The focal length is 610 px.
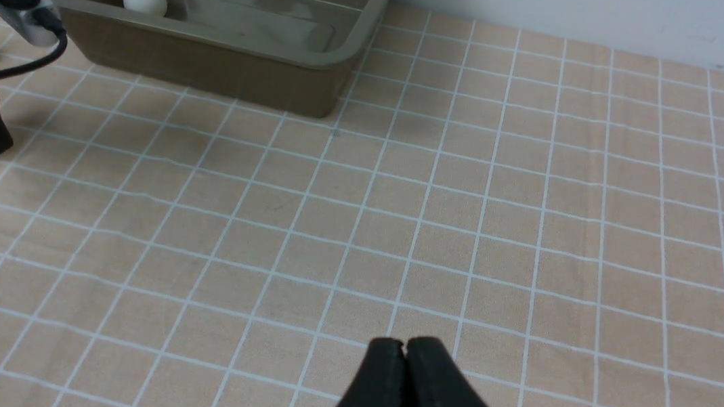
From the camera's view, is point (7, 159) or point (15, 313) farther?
point (7, 159)

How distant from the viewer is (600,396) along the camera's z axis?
406 mm

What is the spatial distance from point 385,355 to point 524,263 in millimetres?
388

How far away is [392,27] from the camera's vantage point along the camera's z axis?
65.0 centimetres

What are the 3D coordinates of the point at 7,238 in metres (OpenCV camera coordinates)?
(-0.267, 0.026, 0.475)

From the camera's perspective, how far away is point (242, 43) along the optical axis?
48.7 cm

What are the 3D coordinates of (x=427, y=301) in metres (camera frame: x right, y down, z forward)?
(0.048, 0.072, 0.448)

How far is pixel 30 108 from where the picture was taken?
1.843 feet

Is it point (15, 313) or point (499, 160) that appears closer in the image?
point (15, 313)

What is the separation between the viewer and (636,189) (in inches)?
20.50

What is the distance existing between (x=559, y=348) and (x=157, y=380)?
0.275 metres

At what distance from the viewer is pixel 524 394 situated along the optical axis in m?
0.405

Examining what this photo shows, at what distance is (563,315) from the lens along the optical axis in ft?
1.456

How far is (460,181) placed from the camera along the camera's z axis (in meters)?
0.522

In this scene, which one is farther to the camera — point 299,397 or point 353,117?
point 353,117

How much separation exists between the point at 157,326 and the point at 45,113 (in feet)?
0.817

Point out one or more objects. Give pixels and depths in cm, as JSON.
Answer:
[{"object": "box", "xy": [208, 57], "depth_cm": 52.3}]

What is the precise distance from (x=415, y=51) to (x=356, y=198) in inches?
7.90
